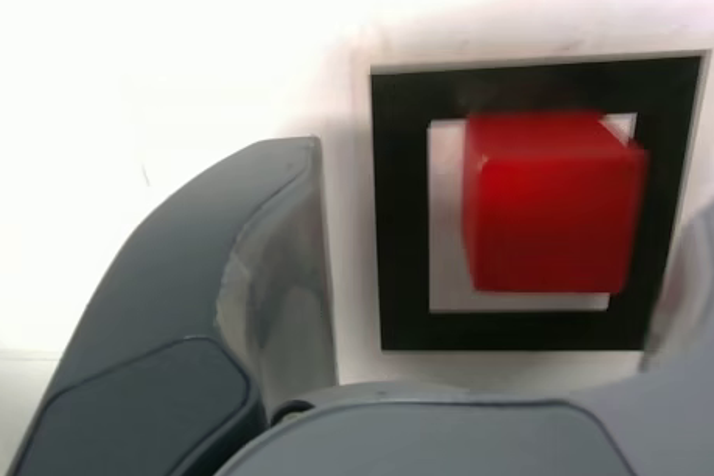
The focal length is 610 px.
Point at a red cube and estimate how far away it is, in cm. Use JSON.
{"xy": [554, 184], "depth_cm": 15.5}
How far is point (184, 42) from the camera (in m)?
0.188
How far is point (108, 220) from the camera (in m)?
0.217
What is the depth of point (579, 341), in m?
0.217
